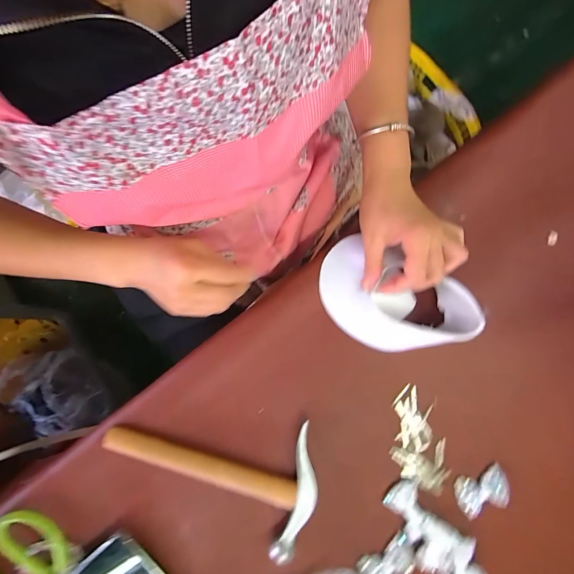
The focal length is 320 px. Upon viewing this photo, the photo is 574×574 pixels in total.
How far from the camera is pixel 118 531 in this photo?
34.5 cm

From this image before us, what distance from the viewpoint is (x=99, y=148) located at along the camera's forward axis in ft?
0.655

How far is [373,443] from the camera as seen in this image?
372 millimetres

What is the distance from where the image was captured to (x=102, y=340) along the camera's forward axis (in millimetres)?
980

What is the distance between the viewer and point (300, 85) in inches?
9.72

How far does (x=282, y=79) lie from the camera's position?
225mm

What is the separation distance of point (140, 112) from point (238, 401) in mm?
306

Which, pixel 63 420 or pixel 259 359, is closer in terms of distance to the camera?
pixel 259 359

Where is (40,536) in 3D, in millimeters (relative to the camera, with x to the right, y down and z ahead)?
(-266, 270, 341)

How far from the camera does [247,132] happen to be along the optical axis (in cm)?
24.1

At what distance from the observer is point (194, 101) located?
7.76 inches

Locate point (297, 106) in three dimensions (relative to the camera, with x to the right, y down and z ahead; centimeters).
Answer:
(0.8, -14.8, 26.0)

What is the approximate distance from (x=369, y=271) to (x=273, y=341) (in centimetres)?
14.3

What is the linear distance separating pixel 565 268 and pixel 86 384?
1.137 metres

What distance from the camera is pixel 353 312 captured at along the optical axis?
0.381 m

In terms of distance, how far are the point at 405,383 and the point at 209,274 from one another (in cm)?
26.5

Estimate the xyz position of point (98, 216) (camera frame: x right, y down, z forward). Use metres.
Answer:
(-0.158, -0.059, 0.263)

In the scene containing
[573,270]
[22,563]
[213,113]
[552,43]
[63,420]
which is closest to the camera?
[213,113]

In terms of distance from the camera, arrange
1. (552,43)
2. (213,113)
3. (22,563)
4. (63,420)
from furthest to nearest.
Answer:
(552,43), (63,420), (22,563), (213,113)

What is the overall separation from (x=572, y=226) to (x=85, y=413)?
115.7cm

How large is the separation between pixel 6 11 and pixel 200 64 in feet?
0.281

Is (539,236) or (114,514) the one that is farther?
(539,236)

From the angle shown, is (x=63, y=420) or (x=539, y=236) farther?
(x=63, y=420)
